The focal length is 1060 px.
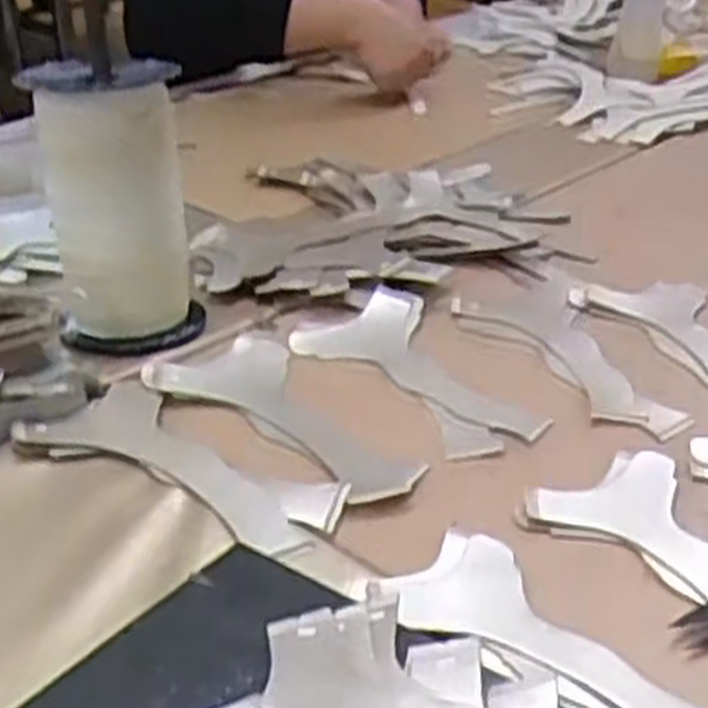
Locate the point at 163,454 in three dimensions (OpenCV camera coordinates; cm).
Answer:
(-10.5, 5.5, 59.2)

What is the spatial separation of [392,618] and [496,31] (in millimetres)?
1273

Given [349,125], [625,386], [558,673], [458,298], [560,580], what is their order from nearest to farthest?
1. [558,673]
2. [560,580]
3. [625,386]
4. [458,298]
5. [349,125]

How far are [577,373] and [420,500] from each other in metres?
0.171

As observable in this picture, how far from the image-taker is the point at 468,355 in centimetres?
70.9

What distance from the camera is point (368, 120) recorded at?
1.195 metres

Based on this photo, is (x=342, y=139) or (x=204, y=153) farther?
(x=342, y=139)

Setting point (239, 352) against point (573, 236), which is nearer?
point (239, 352)

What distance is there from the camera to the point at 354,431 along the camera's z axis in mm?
636

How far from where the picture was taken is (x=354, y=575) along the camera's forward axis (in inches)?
20.24

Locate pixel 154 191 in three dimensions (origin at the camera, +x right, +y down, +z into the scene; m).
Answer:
(-0.124, -0.101, 0.681)

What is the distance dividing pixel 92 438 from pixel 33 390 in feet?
0.136

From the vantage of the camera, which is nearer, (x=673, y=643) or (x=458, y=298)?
(x=673, y=643)

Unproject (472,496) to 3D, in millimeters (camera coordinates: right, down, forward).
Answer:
(65, 78, 579)

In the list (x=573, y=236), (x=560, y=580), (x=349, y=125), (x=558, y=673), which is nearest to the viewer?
(x=558, y=673)

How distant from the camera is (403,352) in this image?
28.06 inches

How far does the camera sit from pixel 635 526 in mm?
539

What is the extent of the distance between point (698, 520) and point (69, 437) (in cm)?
34.8

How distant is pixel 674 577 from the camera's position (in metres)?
0.510

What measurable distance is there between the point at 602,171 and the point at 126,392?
57.5 cm

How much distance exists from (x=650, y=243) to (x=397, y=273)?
228 millimetres

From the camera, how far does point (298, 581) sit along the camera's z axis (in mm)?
472

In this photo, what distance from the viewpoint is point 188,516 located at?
557mm
